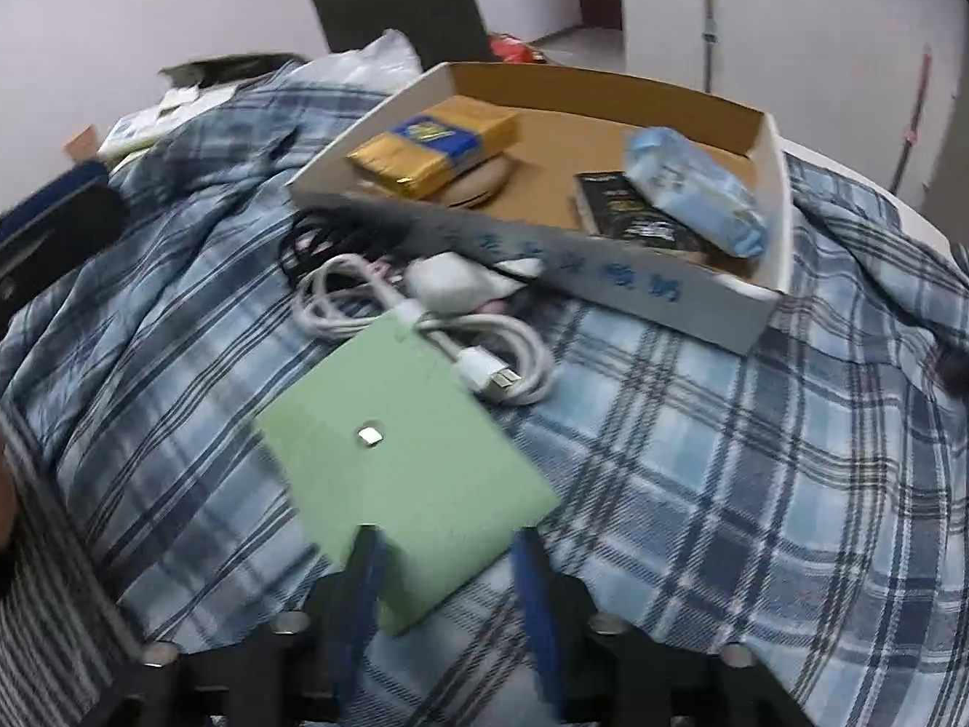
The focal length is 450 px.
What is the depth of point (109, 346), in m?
0.24
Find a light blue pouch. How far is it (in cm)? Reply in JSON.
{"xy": [672, 172], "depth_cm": 15.3}
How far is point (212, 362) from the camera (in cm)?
21.1
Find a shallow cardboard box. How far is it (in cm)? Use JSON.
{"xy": [580, 116], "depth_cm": 25.3}
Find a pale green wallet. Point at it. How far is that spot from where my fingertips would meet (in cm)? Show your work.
Where the fingertips would meet: at (446, 546), depth ≈ 12.9 cm
Pale green wallet: at (442, 481), depth ≈ 14.0 cm
Forward = object depth - fingertip depth = 14.0 - 12.9 = 1.1 cm
Right of the fingertips ≈ -0.1 cm
Down from the fingertips ≈ -1.8 cm
Total distance = √(forward² + right² + down²) = √(1.1² + (-0.1)² + (-1.8)²) = 2.1 cm
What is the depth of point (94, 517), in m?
0.18
